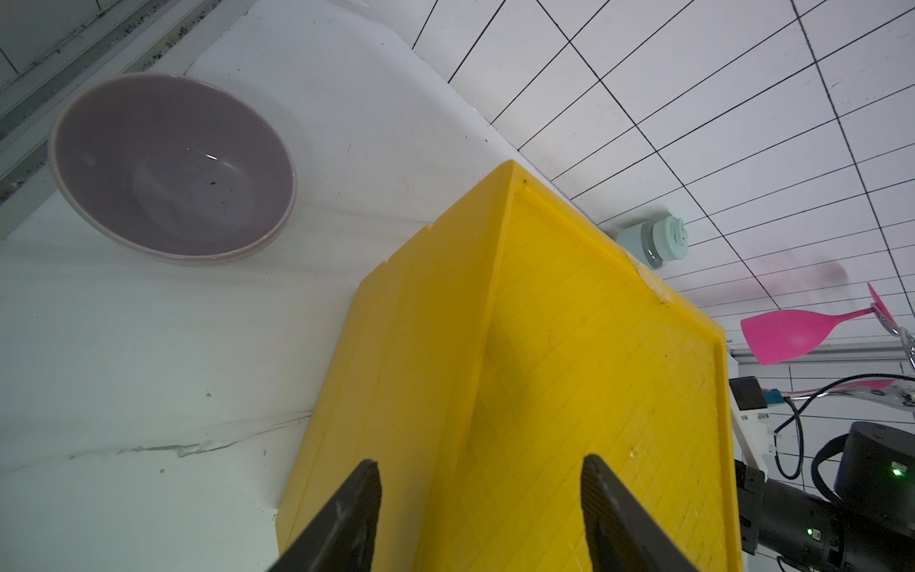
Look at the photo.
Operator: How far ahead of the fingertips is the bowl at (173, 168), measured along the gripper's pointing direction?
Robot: 18.3 centimeters.
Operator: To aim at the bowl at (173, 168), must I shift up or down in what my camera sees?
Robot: Up.
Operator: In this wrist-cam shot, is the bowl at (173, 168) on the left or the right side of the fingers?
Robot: Left.
